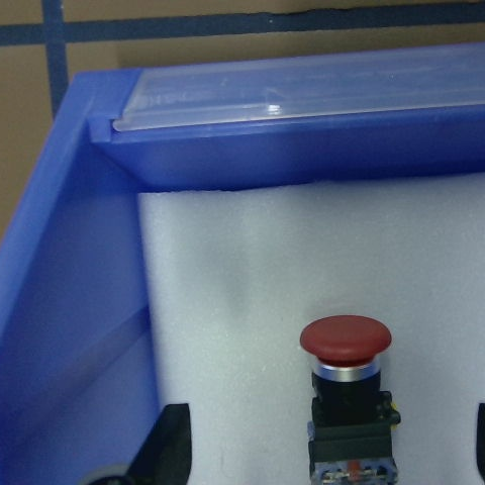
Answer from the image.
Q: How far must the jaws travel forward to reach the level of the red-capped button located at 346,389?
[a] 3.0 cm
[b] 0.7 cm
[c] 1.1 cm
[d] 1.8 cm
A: a
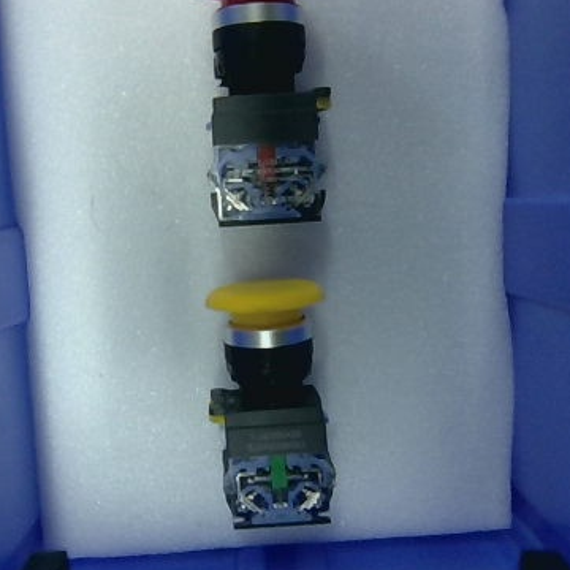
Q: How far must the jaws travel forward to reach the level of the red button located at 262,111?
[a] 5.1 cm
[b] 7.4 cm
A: b
